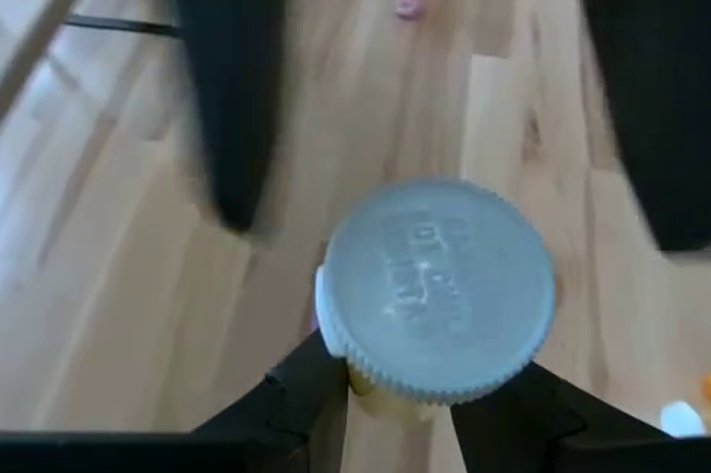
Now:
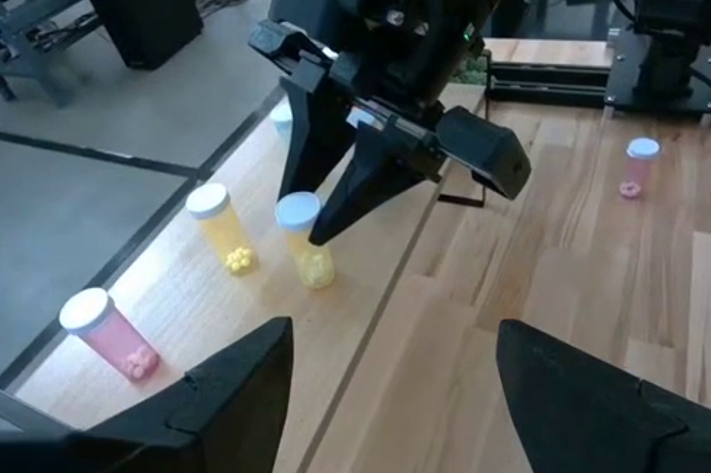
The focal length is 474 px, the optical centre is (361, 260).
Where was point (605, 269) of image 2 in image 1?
[374, 107]
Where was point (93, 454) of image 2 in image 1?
on the gripper
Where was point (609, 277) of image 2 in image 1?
[378, 115]
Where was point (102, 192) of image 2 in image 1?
out of view
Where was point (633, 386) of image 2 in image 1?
on the gripper
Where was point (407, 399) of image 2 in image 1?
[125, 303]
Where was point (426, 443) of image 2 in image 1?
[150, 354]
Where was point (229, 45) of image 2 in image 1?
out of view
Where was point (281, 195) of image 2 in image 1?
out of view
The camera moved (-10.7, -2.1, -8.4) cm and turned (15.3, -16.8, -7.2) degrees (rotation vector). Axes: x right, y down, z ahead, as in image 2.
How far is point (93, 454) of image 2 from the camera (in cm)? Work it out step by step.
In image 1: it moves with the camera, so can't triangulate
Depth: about 3.7 cm
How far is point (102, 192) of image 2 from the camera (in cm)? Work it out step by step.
In image 1: out of view, so can't triangulate
Depth: about 219.1 cm
